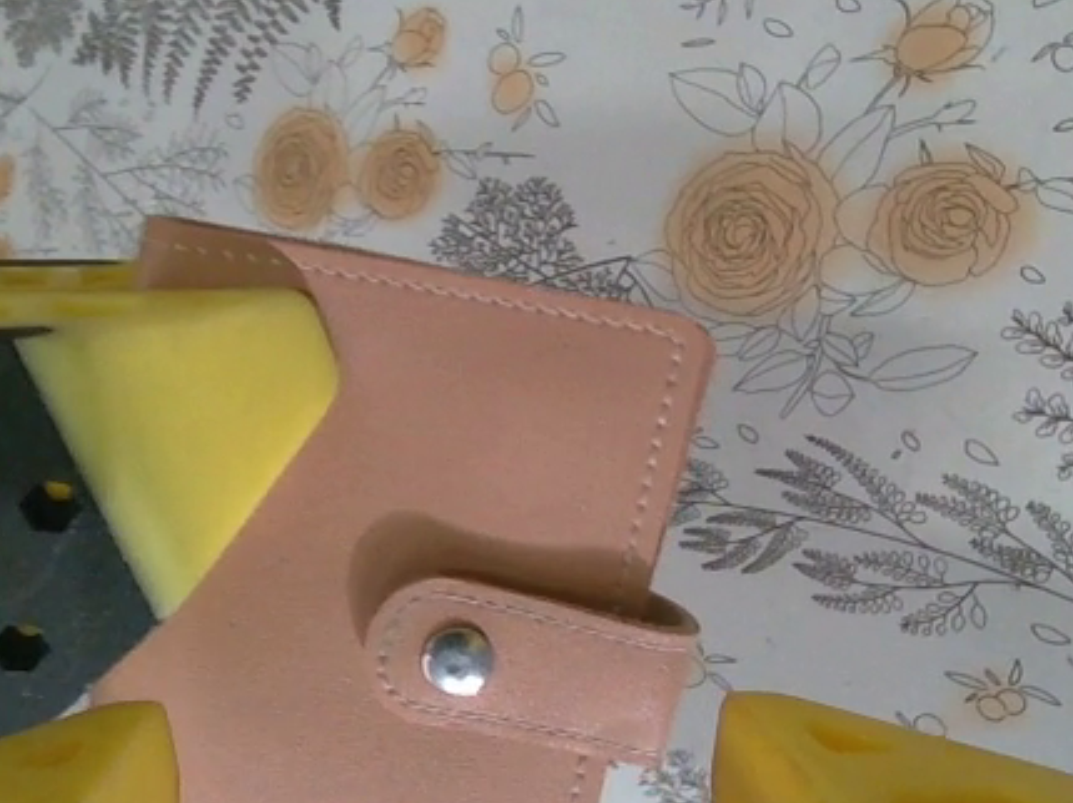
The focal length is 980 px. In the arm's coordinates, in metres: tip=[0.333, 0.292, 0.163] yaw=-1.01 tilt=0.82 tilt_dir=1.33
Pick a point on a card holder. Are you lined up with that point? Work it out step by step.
Card holder: at (477, 427)
Going straight down, the gripper lands at: (620, 681)
Error right in the picture: about -0.015 m
Error up in the picture: about 0.032 m
Picture right, in the arm's axes = (cos(yaw), sin(yaw)) = (cos(-1.01), sin(-1.01)) = (0.532, -0.847)
Picture up, in the arm's axes = (-sin(yaw), cos(yaw)) = (0.847, 0.532)
Move = error right * picture right + error up * picture up = -0.015 * (0.532, -0.847) + 0.032 * (0.847, 0.532) = (0.019, 0.030) m
Target = tip + move = (0.333, 0.292) + (0.019, 0.030) = (0.352, 0.322) m
Distance to move = sqrt(0.019^2 + 0.030^2) = 0.036 m
Lined up (within 0.02 m)? 0.036 >= 0.02, so no
